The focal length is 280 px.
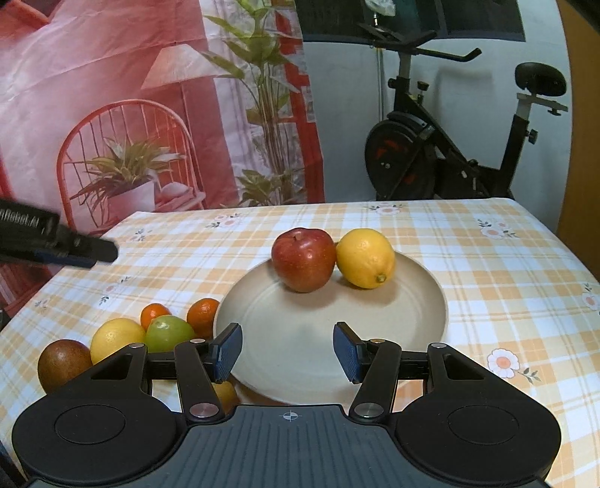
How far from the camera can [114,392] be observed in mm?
55

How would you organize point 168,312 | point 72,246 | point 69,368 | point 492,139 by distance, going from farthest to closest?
1. point 492,139
2. point 168,312
3. point 69,368
4. point 72,246

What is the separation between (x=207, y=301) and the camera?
0.249 meters

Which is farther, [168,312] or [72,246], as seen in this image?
[168,312]

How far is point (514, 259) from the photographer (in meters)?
0.256

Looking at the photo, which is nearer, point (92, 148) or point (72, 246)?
point (72, 246)

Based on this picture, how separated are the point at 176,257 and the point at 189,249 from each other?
0.084ft

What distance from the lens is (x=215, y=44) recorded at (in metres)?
0.626

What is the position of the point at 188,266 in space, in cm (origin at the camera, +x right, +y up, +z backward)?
(-13.7, -0.4, -37.1)

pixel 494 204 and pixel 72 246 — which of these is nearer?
pixel 72 246

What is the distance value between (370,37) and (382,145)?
553 millimetres

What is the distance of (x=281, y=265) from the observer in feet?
0.832

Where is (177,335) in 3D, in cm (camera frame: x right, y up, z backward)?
(-8.9, -5.7, -20.8)

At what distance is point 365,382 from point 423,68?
5.218 feet

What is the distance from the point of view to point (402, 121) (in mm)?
1071

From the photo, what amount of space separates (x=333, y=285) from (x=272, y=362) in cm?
10.2

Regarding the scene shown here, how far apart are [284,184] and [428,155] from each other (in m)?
0.653

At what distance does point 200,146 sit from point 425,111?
3.033 feet

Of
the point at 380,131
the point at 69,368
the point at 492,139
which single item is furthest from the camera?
the point at 380,131

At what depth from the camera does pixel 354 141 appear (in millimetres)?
1426

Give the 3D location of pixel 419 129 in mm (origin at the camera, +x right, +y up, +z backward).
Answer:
(564, 574, -1010)

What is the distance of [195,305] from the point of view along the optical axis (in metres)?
0.248

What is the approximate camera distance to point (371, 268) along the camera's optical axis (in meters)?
0.234
